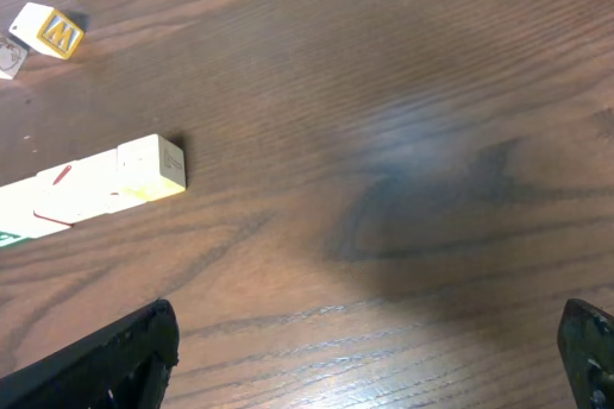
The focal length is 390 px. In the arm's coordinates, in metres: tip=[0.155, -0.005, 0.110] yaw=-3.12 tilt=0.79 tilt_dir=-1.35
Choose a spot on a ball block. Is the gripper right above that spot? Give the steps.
Ball block: at (44, 27)
Where the gripper would land: (407, 333)
Error right in the image ≈ -0.278 m
Error up in the image ≈ 0.226 m
Image right, in the arm's axes = (cos(yaw), sin(yaw)) = (cos(-3.12), sin(-3.12)) = (-1.000, -0.022)
Image up, in the arm's axes = (-sin(yaw), cos(yaw)) = (0.022, -1.000)
Move = error right · image right + error up · image up = -0.278 · (-1.000, -0.022) + 0.226 · (0.022, -1.000) = (0.283, -0.220) m
Target = tip + move = (0.155, -0.005) + (0.283, -0.220) = (0.438, -0.225) m
Length of the move = √(0.283² + (-0.220)²) = 0.358 m
Lined up (within 0.02 m)? 0.358 ≥ 0.02, so no
